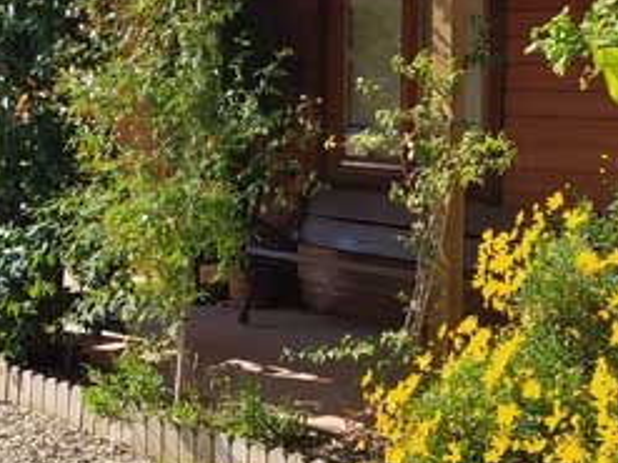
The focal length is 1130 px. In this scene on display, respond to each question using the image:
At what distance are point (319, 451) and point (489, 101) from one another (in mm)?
2828

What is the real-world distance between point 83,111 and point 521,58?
264 cm

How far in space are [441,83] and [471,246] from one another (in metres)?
1.90

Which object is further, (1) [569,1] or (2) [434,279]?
(1) [569,1]

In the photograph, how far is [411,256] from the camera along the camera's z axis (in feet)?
19.7

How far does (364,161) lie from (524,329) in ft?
13.2

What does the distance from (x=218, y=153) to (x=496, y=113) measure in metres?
2.36

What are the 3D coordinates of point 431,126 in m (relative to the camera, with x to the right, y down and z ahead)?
(0.47, -0.40, 4.27)

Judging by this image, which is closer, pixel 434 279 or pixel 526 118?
pixel 434 279

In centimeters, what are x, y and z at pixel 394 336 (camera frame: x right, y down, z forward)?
(32, 40, 429)

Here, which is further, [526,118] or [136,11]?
[526,118]

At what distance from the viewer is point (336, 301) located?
22.8 feet

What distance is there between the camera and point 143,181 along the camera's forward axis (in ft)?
15.2

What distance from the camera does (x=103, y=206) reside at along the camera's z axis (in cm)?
474

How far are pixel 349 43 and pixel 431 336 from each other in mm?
3306

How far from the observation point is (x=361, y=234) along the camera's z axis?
6.41 m

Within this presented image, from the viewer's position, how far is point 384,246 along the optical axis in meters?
6.22

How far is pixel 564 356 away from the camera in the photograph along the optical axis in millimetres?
3031

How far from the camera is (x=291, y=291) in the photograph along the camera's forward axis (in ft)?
23.6

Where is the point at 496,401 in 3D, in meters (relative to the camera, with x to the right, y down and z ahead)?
(0.50, 0.45, 3.00)

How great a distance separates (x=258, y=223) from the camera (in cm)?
682
